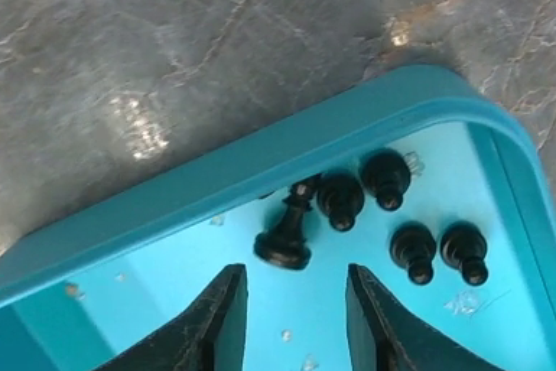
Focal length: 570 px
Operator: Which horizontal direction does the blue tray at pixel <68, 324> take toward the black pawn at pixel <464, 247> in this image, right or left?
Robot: right
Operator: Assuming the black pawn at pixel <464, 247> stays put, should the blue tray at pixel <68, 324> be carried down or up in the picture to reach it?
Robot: up
